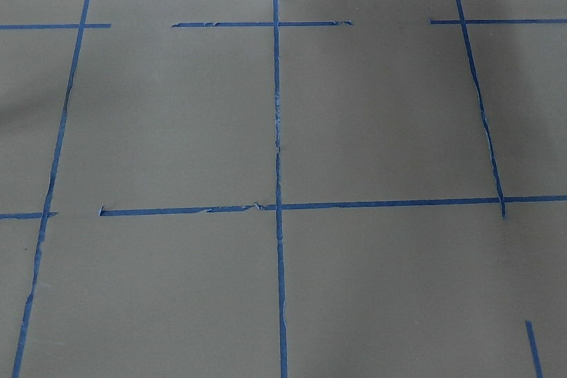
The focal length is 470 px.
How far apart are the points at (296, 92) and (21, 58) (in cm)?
54.5
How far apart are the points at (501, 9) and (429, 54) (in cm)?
21.7
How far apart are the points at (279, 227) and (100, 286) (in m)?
0.304
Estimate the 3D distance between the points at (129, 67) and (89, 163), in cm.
20.8
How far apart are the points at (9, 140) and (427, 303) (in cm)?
79.3
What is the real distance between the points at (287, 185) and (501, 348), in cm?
43.6
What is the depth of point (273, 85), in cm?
92.9
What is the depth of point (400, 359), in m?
0.746
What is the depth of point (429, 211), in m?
0.844
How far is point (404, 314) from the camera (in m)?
0.772
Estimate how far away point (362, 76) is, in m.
0.956
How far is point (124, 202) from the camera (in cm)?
82.3
